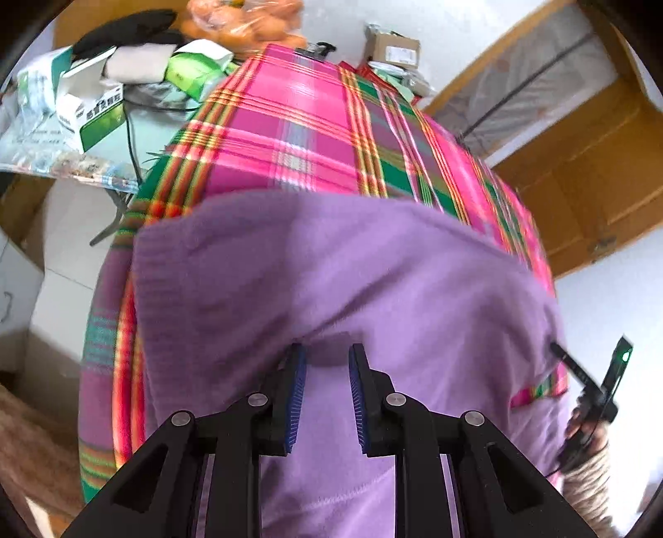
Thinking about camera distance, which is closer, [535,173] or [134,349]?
[134,349]

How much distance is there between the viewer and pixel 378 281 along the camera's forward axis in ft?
0.523

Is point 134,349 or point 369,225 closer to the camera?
point 134,349

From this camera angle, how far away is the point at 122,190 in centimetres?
22.1

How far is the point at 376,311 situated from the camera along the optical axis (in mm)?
152

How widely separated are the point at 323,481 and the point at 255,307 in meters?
0.102

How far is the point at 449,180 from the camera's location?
29.5cm

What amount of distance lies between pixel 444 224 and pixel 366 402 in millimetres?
179

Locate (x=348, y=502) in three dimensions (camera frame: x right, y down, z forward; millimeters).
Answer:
(11, 125, 107)

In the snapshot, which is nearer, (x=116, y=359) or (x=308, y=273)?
(x=116, y=359)

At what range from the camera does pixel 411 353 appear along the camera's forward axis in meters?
0.157

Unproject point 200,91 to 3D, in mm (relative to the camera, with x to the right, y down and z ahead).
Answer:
(-206, -310, 282)

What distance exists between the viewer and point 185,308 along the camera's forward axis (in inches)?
4.19

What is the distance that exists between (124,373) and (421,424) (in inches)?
4.99

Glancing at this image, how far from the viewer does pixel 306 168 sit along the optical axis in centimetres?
17.9

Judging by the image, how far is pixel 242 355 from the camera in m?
0.114

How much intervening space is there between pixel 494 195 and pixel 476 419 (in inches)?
18.41
